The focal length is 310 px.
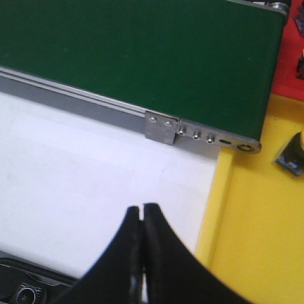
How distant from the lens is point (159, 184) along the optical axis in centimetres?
34.9

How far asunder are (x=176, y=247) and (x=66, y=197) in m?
0.278

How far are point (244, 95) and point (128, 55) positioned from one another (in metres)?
0.123

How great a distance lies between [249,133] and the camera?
0.968 feet

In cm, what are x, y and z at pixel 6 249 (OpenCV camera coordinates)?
(-15.3, 10.2, 32.6)

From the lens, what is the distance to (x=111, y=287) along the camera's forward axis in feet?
0.219

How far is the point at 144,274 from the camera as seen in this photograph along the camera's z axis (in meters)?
0.098

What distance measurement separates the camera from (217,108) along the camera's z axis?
0.993 ft

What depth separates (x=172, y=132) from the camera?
1.073 ft

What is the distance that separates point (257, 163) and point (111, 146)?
0.548ft

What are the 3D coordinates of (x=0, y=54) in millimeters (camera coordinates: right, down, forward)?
(-156, -100, 315)

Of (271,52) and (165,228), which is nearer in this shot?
(165,228)

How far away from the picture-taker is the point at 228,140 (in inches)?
11.83

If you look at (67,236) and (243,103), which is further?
(67,236)

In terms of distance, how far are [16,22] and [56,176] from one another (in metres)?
0.172

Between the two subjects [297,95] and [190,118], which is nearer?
[190,118]

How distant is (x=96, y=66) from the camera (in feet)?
1.030
